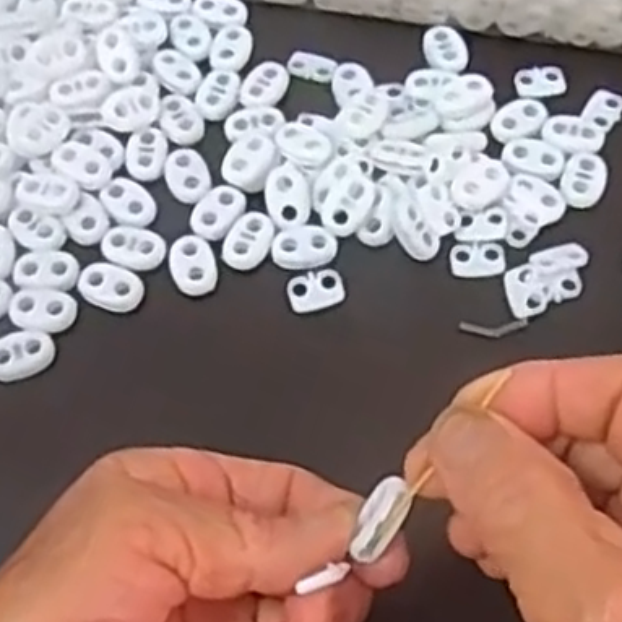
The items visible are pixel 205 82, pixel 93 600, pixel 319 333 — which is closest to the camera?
pixel 93 600

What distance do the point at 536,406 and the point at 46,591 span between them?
11.7 centimetres

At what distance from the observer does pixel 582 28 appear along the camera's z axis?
1.287 ft

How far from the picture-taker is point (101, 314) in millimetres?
351

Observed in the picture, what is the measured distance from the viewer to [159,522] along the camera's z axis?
0.243 meters

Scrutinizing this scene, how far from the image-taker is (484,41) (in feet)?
1.322

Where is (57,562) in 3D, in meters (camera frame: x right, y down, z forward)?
(-0.057, 0.057, 0.235)

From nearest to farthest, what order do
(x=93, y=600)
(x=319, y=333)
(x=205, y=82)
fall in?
(x=93, y=600) < (x=319, y=333) < (x=205, y=82)

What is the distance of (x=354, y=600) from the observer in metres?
0.258

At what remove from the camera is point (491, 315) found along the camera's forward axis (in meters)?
0.347

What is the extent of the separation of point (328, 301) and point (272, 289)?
0.065 feet

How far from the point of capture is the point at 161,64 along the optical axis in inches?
15.52

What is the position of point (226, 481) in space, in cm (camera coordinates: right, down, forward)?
(-2.2, 4.5, 27.5)

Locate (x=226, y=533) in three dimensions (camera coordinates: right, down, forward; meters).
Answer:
(-0.020, 0.053, 0.249)

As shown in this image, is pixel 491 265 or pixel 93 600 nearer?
pixel 93 600

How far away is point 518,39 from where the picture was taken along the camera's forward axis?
15.93 inches

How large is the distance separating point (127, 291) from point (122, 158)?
0.056 meters

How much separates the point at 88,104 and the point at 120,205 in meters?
0.043

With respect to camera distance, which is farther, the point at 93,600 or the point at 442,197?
the point at 442,197

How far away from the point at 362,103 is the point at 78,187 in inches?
4.23

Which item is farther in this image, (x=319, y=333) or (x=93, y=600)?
(x=319, y=333)

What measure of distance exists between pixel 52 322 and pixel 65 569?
129 mm

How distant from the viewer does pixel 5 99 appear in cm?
38.1
